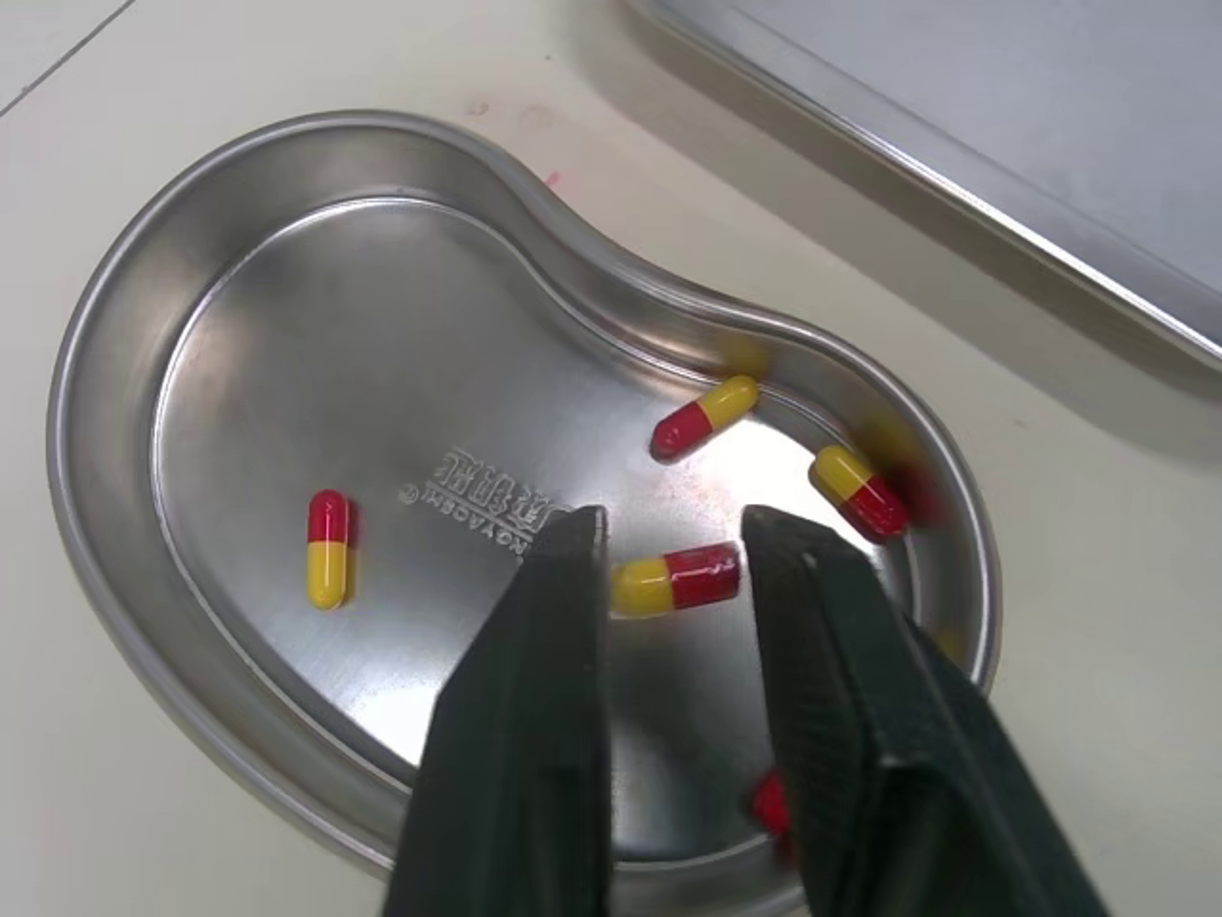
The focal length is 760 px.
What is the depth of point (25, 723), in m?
0.157
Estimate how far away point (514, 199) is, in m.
0.145
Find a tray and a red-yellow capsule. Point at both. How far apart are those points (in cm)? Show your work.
Tray: pixel (358, 306), depth ≈ 16.1 cm
Red-yellow capsule: pixel (329, 507), depth ≈ 14.6 cm
Difference across the image ≈ 4.2 cm
Depth difference = 16.1 - 14.6 = 1.5 cm
Straight-line distance = √(difference across the image² + depth difference²) = √(4.2² + 1.5²) = 4.5 cm
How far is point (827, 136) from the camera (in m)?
0.164
